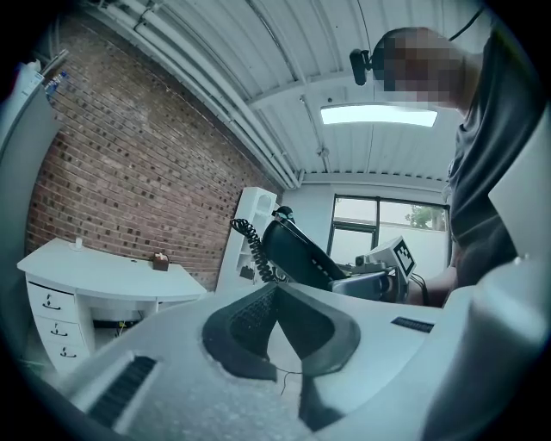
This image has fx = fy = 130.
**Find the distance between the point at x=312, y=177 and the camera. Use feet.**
9.1 feet.

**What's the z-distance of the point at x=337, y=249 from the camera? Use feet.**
8.1 feet.

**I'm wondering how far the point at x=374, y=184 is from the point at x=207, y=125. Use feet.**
9.7 feet.

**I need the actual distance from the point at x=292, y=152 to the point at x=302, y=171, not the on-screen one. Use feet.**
2.1 feet.

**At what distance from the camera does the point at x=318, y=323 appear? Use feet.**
0.2 feet.

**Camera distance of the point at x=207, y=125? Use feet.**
4.3 feet.

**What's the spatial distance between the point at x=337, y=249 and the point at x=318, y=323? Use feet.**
9.1 feet.

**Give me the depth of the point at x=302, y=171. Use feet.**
9.2 feet.

